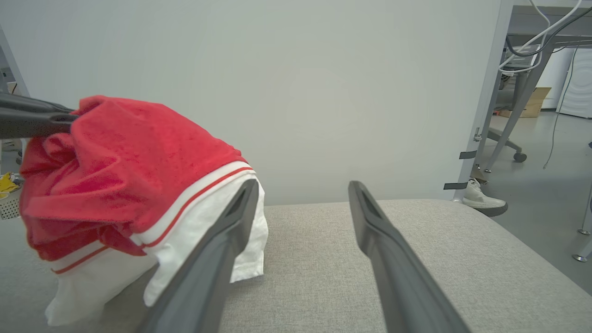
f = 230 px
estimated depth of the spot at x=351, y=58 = 51 cm
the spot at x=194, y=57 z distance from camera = 53 cm
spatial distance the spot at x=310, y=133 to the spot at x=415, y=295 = 54 cm
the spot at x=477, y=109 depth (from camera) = 55 cm
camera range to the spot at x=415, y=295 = 6 cm
